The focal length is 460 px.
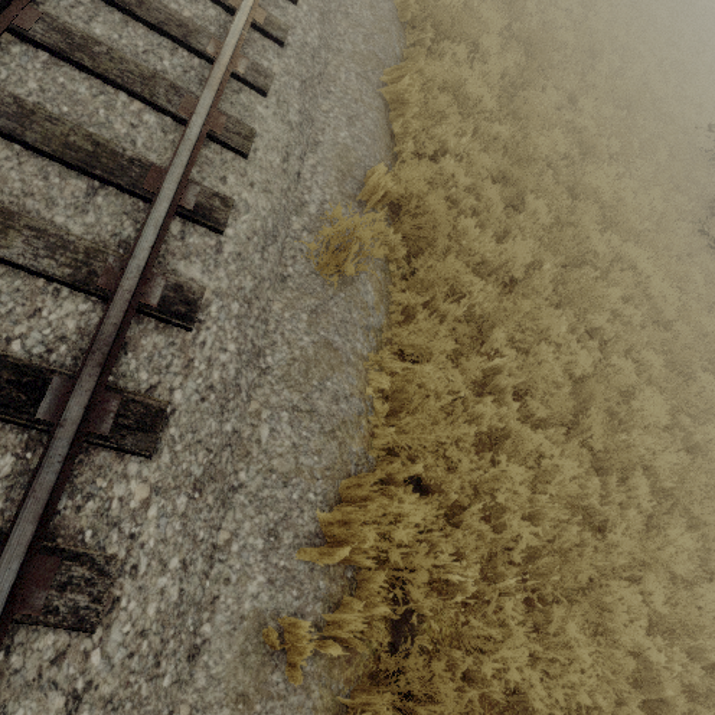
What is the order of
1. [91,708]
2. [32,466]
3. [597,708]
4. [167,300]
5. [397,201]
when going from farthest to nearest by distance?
[397,201]
[597,708]
[167,300]
[32,466]
[91,708]

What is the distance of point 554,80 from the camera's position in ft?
36.2

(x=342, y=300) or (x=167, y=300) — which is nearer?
(x=167, y=300)

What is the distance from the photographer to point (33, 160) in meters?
3.38

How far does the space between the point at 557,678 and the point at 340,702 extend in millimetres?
2256

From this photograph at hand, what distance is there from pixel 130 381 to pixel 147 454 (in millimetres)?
530

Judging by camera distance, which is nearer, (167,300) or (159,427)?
(159,427)

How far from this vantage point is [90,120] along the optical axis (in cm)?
378

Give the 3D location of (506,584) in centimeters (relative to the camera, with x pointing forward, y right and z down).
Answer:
(428, 142, 219)

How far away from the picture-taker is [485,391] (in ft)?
19.1

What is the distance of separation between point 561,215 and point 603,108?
5.92 meters

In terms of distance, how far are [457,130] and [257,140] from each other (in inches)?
155

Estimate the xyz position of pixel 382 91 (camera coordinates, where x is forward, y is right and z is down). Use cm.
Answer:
(661, 33, -357)

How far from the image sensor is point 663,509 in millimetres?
6261

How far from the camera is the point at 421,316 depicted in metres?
5.29

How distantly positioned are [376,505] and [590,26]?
1673 cm

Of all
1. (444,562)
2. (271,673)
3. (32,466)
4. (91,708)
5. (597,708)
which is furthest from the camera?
(597,708)

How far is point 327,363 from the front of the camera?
409 cm

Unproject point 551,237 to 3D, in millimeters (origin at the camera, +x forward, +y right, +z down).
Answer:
(7730, 3121, -1901)

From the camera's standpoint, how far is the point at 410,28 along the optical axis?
833 centimetres

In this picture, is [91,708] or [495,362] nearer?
[91,708]

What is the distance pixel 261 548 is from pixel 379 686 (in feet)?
4.88

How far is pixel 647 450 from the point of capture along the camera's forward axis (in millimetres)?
6574
